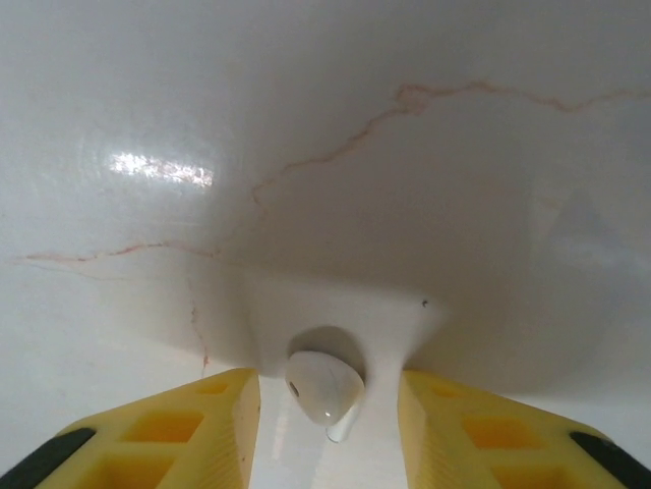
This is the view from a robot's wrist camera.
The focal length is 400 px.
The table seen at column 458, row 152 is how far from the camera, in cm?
5.9 centimeters.
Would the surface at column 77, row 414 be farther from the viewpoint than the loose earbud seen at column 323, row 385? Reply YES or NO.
YES.
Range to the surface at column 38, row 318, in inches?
3.7 inches.
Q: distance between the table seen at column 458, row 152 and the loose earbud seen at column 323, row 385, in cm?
5.5 centimeters.
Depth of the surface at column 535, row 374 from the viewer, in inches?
3.4 inches.
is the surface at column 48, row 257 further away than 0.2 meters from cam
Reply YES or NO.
NO.
